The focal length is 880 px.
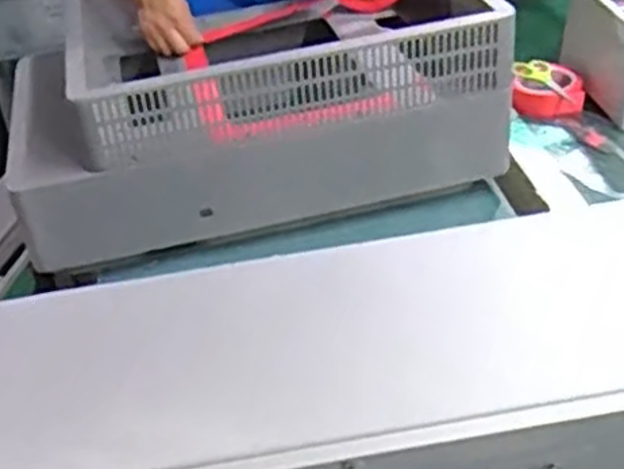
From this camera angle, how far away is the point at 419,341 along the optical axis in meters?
0.375

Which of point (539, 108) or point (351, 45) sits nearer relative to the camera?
point (351, 45)

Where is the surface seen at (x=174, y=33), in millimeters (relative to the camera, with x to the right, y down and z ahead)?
(-174, -256, 1106)

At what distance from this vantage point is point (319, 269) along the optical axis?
0.391 m

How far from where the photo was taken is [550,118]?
115.8 cm

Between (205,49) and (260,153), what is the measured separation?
0.759ft

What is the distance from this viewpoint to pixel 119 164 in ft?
3.011

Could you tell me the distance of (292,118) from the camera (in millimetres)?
957

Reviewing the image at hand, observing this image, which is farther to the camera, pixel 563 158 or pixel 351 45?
pixel 563 158

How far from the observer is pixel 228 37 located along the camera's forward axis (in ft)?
3.832

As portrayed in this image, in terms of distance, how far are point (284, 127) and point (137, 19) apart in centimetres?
29.0

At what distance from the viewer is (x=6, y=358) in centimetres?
36.7

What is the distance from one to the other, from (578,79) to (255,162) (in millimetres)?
483

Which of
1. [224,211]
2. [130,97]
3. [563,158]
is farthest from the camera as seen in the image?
[563,158]

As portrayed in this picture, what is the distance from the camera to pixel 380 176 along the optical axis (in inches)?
40.09

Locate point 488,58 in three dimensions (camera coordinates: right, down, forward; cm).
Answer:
(19.0, -19.0, 95.5)

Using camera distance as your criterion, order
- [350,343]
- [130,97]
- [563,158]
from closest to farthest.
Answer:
1. [350,343]
2. [130,97]
3. [563,158]

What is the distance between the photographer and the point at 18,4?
2.000 meters

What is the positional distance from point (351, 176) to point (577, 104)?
339mm

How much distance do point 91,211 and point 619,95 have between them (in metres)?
0.665

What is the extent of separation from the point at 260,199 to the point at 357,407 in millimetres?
641

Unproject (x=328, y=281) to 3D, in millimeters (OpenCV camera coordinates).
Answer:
(7, 21, 388)

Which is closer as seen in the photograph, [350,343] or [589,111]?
[350,343]
